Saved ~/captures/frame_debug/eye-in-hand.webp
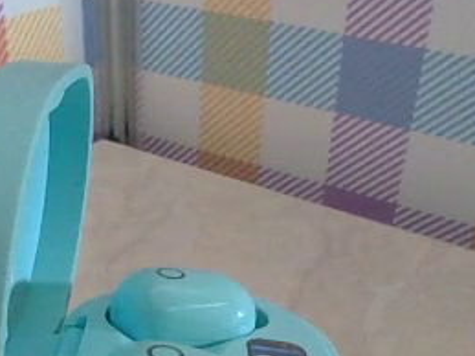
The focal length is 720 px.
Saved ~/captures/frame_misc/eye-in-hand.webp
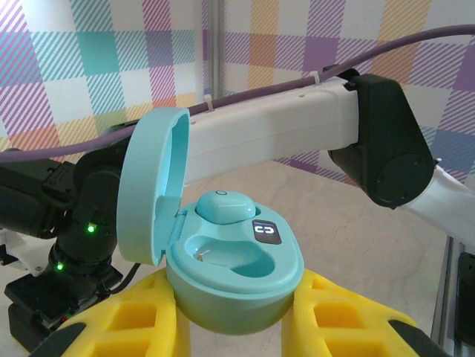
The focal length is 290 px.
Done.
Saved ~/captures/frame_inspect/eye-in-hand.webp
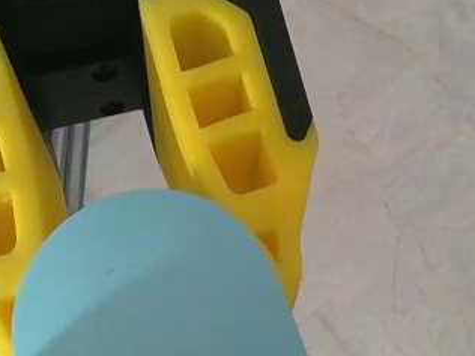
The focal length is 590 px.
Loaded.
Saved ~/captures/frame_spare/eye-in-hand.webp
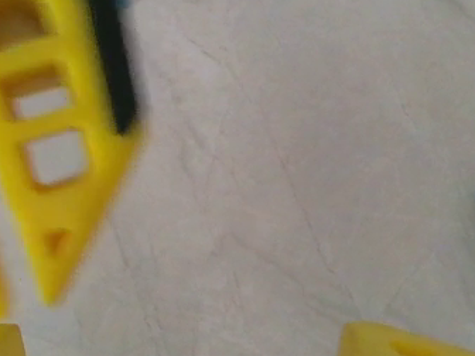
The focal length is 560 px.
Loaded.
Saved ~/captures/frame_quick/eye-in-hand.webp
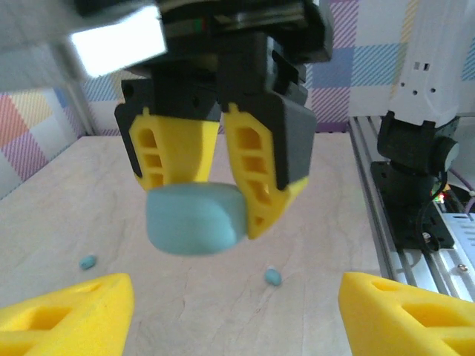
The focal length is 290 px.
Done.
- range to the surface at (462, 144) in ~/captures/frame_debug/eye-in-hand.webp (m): 0.761
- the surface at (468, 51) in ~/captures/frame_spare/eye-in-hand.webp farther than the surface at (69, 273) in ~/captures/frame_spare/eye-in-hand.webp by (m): 0.254
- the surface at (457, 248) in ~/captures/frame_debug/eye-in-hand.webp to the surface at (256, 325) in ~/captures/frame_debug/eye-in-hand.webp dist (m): 0.642
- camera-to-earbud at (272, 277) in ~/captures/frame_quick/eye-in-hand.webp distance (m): 0.364
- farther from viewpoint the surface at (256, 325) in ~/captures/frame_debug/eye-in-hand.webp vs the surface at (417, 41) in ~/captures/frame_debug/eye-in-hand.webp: surface at (417, 41) in ~/captures/frame_debug/eye-in-hand.webp
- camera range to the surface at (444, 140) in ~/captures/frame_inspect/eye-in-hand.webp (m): 0.452
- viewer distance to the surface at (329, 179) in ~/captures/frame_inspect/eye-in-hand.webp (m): 0.446
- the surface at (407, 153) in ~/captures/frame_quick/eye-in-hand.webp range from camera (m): 0.375
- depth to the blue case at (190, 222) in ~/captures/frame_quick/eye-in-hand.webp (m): 0.107
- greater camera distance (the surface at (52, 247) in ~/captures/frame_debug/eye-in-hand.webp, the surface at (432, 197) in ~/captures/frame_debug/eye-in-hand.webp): surface at (432, 197) in ~/captures/frame_debug/eye-in-hand.webp
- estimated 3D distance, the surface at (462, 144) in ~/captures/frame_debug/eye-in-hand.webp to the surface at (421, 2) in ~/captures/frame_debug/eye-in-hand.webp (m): 0.149
